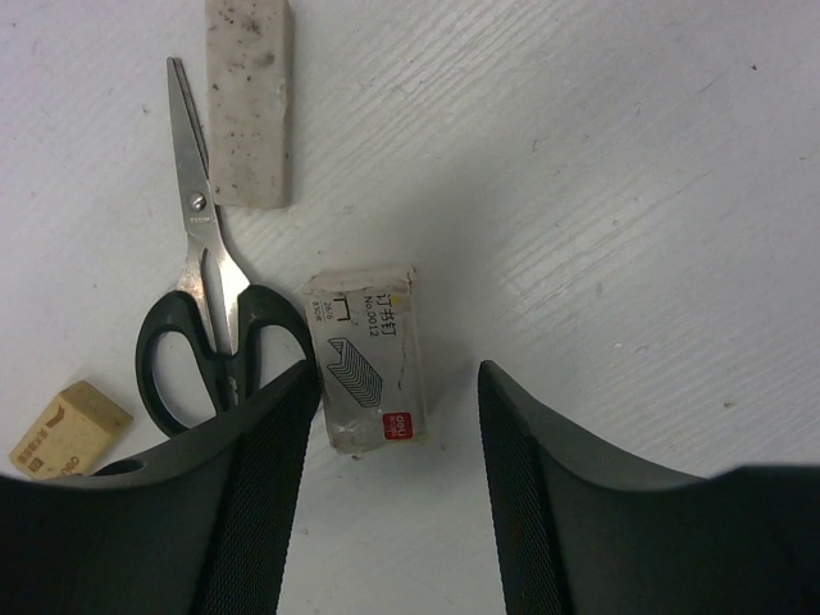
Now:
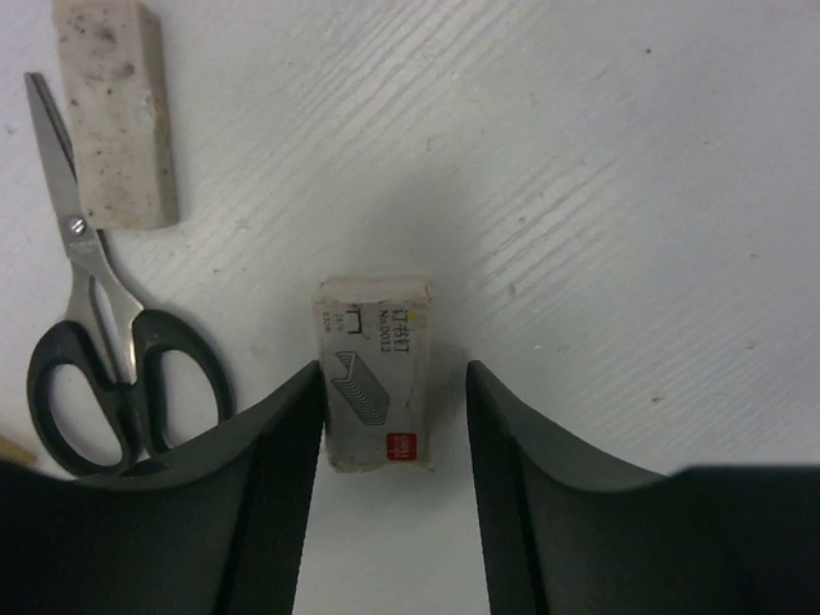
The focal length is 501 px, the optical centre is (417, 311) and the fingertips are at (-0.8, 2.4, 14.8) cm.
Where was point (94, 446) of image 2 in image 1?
[187, 410]
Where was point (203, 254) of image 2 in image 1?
[309, 235]
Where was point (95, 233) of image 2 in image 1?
[213, 210]
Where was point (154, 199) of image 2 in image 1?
[277, 180]
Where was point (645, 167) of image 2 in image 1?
[738, 179]
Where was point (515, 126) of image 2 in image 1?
[619, 132]
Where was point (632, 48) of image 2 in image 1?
[738, 63]
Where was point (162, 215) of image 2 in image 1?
[282, 196]
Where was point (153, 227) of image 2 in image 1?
[271, 207]
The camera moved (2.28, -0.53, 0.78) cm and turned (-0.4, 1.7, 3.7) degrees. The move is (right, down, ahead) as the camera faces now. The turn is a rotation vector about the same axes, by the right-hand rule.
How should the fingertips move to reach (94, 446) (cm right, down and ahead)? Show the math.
In image 1: (187, 410)
Lens distortion: small
Corrected for the turn = (187, 410) rotated by (0.4, -1.7, -3.7) degrees = (176, 423)
Disparity in x = 176 − 94 = 82 px
Pixels from centre = 176 − 417 = -241 px
Depth = (focal length × move right − pixels from centre × move ahead) ÷ disparity = (501 × 2.28 − (-241) × 0.78) ÷ 82 = (1142.28 − (-187.98)) ÷ 82 = 1330.26 ÷ 82 = 16.2 cm
Right of the camera ≈ -10.6 cm
Down from the camera ≈ 4.4 cm
From the fingertips = (right, down, depth) − fingertips = (-10.6, 4.4, 16.2) − (-0.8, 2.4, 14.8) = (-9.8, 2.0, 1.4) cm
Between the fingers? no
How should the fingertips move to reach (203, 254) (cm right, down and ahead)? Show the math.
In image 1: (309, 235)
Lens distortion: small
Corrected for the turn = (309, 235) rotated by (0.4, -1.7, -3.7) degrees = (288, 239)
Disparity in x = 288 − 203 = 85 px
Pixels from centre = 288 − 417 = -129 px
Depth = (focal length × move right − pixels from centre × move ahead) ÷ disparity = (501 × 2.28 − (-129) × 0.78) ÷ 85 = (1142.28 − (-100.62)) ÷ 85 = 1242.9 ÷ 85 = 14.6 cm
Right of the camera = (x − centre x) × depth ÷ focal length = (203 − 417) × 14.6 ÷ 501 = -6.2 cm
Down from the camera = (y − centre y) × depth ÷ focal length = (254 − 311) × 14.6 ÷ 501 = -1.7 cm
From the fingertips = (right, down, depth) − fingertips = (-6.2, -1.7, 14.6) − (-0.8, 2.4, 14.8) = (-5.4, -4.1, -0.2) cm
Between the fingers? no
